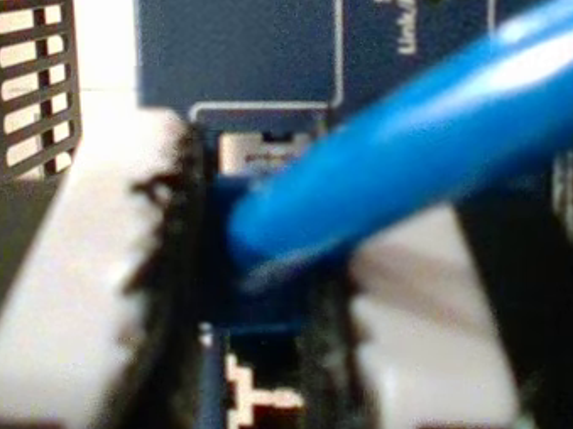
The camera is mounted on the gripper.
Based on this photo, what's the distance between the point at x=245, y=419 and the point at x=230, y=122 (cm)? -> 3.4cm.
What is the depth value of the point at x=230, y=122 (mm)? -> 111mm.
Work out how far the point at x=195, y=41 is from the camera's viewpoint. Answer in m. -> 0.109m.
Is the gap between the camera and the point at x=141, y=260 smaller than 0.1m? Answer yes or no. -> Yes.
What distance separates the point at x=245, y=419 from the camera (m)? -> 0.118m.
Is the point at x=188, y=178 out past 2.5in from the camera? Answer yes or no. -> Yes.
